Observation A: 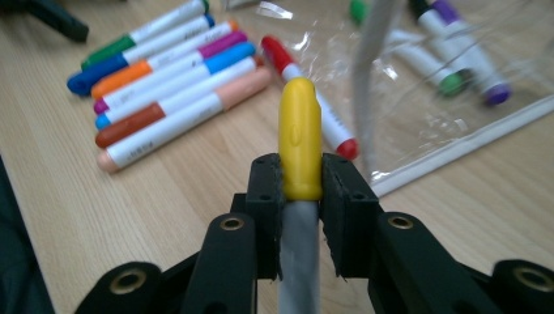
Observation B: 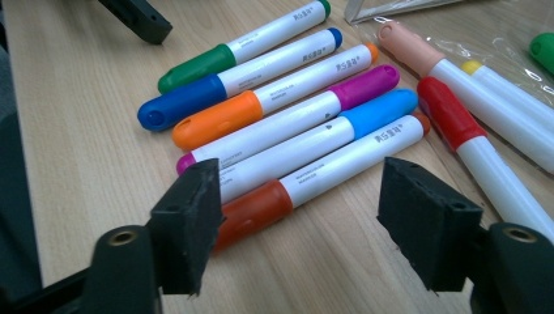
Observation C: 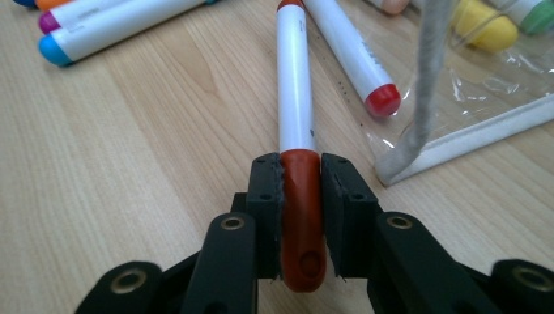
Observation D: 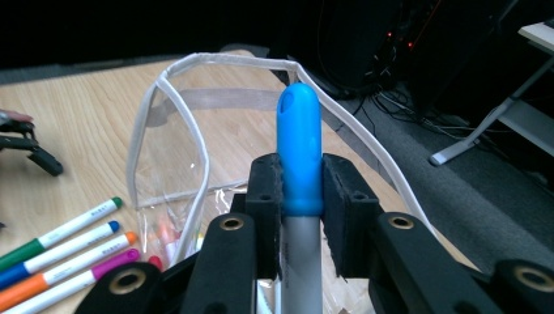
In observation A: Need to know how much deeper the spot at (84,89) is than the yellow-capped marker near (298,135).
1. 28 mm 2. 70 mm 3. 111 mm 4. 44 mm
3
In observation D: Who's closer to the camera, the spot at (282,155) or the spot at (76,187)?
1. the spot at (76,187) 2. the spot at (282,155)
2
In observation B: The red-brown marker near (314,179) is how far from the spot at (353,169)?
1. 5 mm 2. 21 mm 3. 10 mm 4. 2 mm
2
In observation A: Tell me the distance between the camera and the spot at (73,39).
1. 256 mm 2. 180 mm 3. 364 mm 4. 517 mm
1
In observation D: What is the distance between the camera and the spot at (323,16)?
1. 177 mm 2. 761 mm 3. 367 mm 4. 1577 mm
4
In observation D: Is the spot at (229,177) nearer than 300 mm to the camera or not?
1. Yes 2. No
2
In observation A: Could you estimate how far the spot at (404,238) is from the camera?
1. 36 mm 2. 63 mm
2
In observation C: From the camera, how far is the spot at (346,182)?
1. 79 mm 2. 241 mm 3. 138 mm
1
